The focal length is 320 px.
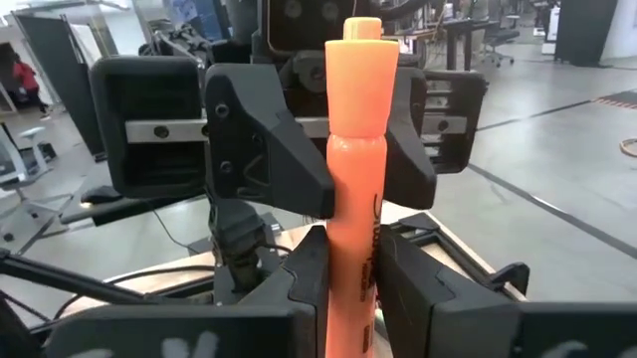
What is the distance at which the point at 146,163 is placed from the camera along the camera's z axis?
151 mm

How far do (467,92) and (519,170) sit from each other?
2.818 meters

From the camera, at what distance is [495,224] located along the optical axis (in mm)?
2009

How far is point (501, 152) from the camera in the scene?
2891 mm

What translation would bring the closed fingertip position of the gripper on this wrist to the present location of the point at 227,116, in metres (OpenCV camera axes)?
(-0.048, -0.044, 0.022)

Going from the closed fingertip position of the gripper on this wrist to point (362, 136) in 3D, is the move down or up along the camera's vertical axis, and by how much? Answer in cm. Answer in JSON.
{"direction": "up", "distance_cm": 2.9}

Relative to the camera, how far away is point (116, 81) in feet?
0.422

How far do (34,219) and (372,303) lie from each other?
11.901 feet

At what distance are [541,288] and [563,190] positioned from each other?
104.3 centimetres

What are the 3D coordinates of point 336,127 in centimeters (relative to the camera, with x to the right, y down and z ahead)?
(0.4, -1.4, 8.3)

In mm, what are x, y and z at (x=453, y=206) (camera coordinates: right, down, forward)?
(936, 182, 2257)

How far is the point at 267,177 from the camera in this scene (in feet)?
0.392

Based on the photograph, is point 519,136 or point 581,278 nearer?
point 581,278

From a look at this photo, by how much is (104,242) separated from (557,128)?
409.1cm

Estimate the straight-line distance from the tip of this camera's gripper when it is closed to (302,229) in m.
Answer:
0.639

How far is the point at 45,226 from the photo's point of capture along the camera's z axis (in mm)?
2627

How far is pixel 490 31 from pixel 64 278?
6.275 metres

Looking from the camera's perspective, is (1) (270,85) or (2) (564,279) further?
(2) (564,279)

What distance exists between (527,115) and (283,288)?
426.5 centimetres

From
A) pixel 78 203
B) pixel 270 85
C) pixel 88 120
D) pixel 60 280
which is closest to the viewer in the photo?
pixel 270 85

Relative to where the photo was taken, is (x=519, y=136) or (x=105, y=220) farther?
(x=519, y=136)

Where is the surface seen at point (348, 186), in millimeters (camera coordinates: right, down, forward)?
(8, 2, 85)

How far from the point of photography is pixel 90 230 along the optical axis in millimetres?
2509

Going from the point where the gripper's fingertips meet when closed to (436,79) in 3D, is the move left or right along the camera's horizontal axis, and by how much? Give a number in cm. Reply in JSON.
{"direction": "right", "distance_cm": 5.0}

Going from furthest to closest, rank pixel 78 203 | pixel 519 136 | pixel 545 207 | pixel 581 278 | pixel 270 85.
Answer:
pixel 519 136, pixel 545 207, pixel 581 278, pixel 78 203, pixel 270 85

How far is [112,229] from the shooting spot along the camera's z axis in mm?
2470

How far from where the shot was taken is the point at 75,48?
3.429 metres
